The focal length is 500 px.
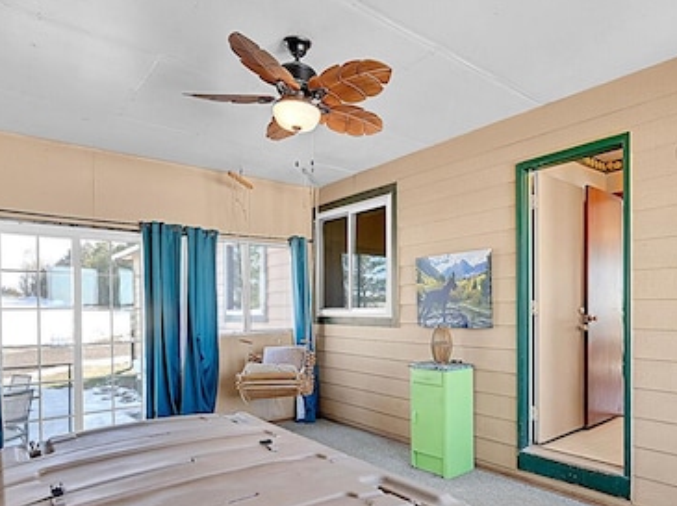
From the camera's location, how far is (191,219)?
16.9 ft

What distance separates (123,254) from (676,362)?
4.53m

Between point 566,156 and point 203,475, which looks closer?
point 203,475

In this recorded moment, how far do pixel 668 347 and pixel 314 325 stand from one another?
3.85 m

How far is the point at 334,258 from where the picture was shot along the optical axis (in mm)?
5713

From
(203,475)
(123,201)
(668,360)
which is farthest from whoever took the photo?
(123,201)

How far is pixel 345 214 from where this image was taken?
553 centimetres

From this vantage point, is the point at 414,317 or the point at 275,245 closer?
the point at 414,317

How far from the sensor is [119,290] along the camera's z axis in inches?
190

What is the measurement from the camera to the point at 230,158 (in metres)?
4.91

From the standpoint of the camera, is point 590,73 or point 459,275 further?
point 459,275

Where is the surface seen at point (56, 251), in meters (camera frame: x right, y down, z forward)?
(-2.35, 0.03, 4.62)

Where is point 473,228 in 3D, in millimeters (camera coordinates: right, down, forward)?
(1122, -183, 3985)

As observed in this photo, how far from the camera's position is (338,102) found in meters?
2.90

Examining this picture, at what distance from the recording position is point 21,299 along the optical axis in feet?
14.5

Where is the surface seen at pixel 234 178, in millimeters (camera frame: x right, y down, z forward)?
(-991, -702, 5287)

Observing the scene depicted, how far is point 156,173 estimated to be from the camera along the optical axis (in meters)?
5.00

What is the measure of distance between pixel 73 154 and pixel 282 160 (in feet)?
5.64

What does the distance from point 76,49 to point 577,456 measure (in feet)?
13.1

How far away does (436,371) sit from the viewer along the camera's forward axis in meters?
3.65

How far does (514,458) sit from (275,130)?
112 inches

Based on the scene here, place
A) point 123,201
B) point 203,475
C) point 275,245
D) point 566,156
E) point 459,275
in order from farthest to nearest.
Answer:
point 275,245
point 123,201
point 459,275
point 566,156
point 203,475

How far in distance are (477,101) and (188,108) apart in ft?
6.62
